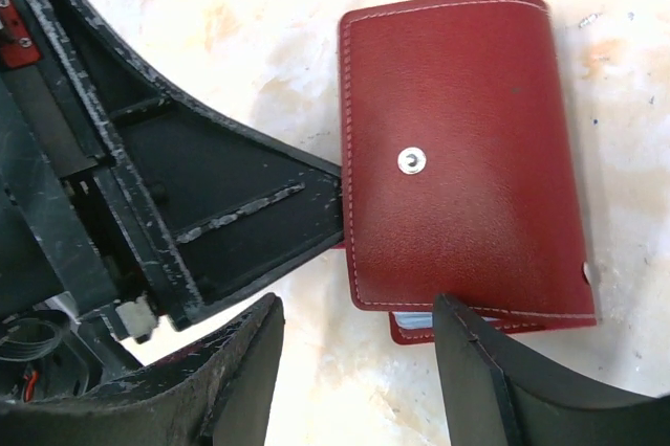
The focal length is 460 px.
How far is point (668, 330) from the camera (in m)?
0.131
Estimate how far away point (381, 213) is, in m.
0.149
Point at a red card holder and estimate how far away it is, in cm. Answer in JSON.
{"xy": [462, 228], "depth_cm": 14.1}
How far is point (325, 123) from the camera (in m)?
0.215
